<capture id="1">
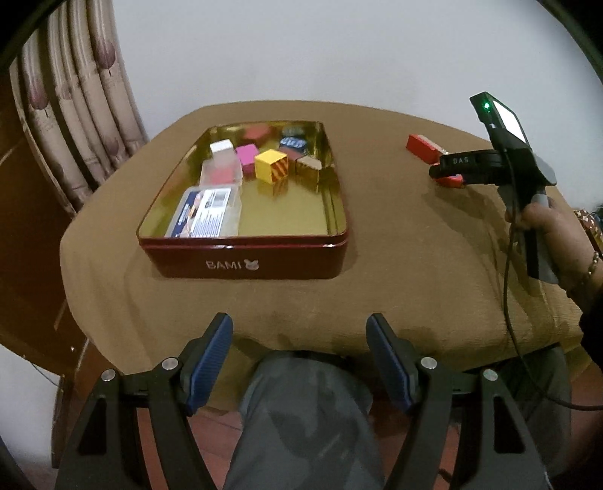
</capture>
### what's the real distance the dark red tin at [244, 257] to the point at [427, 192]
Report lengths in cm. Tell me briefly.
25.8 cm or so.

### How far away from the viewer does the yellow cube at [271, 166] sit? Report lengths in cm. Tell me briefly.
Roughly 25.5 cm from the viewpoint.

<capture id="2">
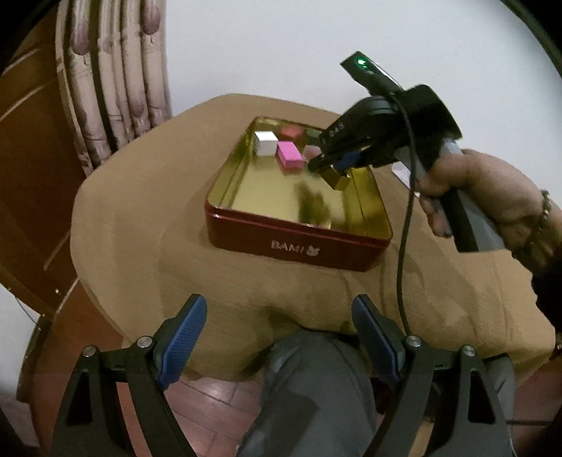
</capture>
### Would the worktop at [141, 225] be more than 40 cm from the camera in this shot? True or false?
False

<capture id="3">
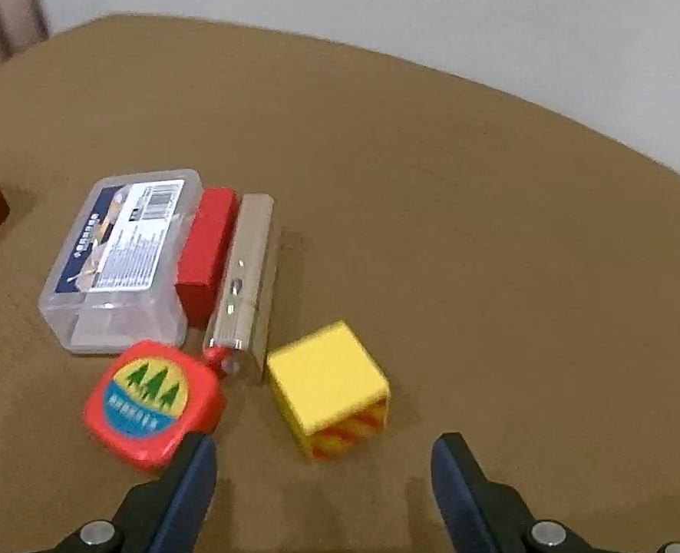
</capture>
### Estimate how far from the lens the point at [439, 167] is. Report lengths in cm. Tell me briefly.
The point at [439, 167] sits about 26.9 cm away.

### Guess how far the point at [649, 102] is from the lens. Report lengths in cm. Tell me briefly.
Looks like 26.0 cm.

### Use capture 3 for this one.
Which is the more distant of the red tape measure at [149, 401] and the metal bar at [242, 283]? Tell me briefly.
The more distant is the metal bar.

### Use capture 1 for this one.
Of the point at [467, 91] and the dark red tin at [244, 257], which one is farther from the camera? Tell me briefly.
The point at [467, 91] is more distant.

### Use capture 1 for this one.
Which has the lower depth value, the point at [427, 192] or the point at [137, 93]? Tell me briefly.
That's the point at [427, 192].

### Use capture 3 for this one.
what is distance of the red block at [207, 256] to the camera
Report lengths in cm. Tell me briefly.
18.4 cm, roughly.

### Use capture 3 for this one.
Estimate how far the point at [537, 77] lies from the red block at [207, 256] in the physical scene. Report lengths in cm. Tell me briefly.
Around 27.4 cm.

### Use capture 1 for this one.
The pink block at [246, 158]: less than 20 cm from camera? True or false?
False

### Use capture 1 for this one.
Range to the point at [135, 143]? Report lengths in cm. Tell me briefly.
That's 63.8 cm.

